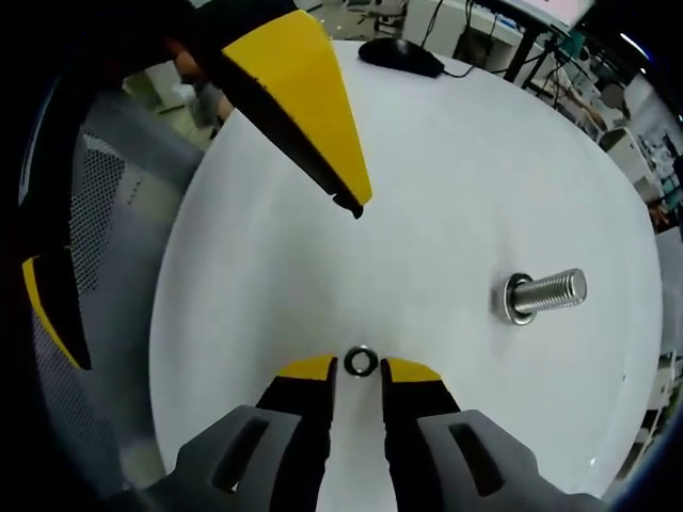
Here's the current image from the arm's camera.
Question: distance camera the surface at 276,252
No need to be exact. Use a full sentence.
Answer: The camera sees the surface at 276,252 at a depth of 137 mm.

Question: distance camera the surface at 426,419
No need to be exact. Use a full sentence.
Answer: The camera sees the surface at 426,419 at a depth of 54 mm.

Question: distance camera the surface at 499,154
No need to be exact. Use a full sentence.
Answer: The camera sees the surface at 499,154 at a depth of 166 mm.

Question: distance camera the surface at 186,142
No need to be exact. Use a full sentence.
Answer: The camera sees the surface at 186,142 at a depth of 148 mm.

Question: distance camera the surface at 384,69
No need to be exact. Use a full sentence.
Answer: The camera sees the surface at 384,69 at a depth of 198 mm.

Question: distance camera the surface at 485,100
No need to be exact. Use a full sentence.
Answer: The camera sees the surface at 485,100 at a depth of 192 mm.

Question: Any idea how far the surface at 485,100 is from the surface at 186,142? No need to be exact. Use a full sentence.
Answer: The surface at 485,100 and the surface at 186,142 are 336 mm apart.

